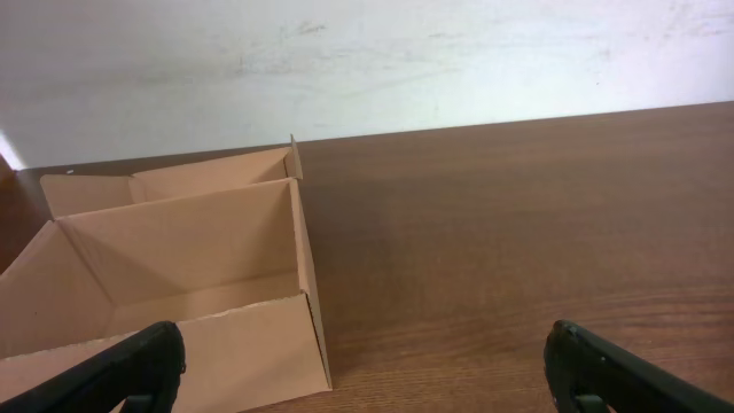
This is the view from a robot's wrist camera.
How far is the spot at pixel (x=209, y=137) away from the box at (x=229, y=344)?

Roughly 493 millimeters in a straight line.

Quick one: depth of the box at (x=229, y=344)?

I'd estimate 208 millimeters.

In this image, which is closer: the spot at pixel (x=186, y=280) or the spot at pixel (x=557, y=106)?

The spot at pixel (x=186, y=280) is closer to the camera.

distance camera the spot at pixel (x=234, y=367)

The camera is 219 millimeters from the spot at pixel (x=234, y=367).

